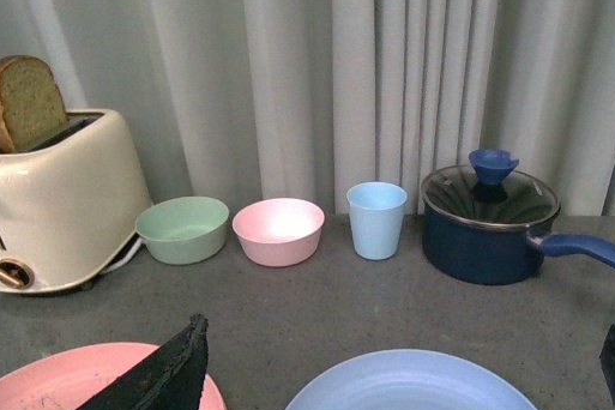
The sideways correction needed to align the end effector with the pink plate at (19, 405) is 11.5 in to the left.
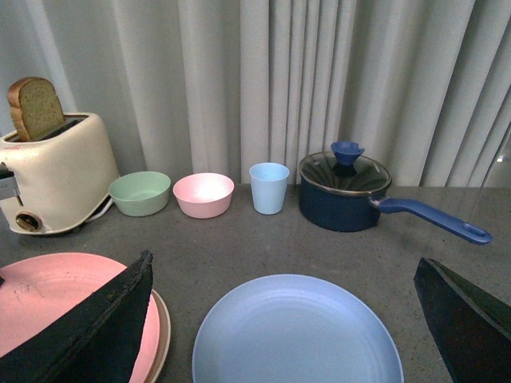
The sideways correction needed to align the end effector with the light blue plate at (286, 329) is 1.1 in to the right.
